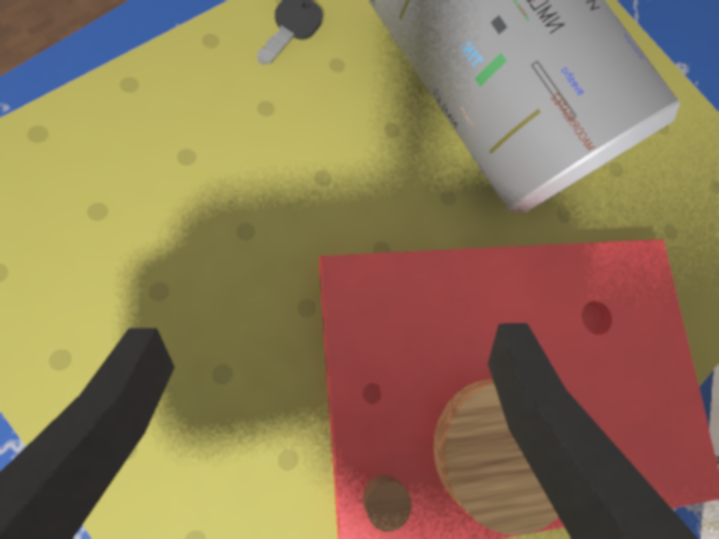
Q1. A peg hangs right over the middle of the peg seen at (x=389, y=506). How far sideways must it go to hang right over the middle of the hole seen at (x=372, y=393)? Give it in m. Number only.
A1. 0.036

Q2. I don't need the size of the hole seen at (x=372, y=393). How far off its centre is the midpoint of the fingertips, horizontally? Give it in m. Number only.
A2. 0.025

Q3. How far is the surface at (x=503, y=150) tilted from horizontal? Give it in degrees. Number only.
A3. 80

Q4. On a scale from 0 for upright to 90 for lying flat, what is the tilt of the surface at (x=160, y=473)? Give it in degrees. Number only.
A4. 90

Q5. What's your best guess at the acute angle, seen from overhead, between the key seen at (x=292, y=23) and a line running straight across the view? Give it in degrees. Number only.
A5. 58

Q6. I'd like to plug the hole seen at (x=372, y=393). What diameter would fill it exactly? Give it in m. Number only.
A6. 0.007

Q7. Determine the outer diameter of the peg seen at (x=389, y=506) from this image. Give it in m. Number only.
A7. 0.016

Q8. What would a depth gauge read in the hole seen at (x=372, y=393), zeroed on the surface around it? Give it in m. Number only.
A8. 0.003

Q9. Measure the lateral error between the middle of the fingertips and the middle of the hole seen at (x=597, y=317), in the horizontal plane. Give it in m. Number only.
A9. 0.117

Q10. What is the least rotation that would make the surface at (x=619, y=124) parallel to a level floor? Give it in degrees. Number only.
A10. 22

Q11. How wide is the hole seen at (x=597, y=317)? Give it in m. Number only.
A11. 0.014

